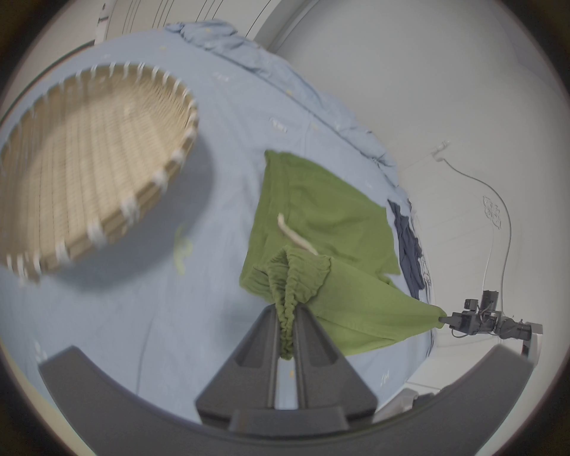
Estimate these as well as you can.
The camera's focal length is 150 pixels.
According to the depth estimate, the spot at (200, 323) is 13 cm from the camera.
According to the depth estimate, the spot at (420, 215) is 89 cm from the camera.
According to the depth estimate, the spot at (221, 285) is 15 cm from the camera.
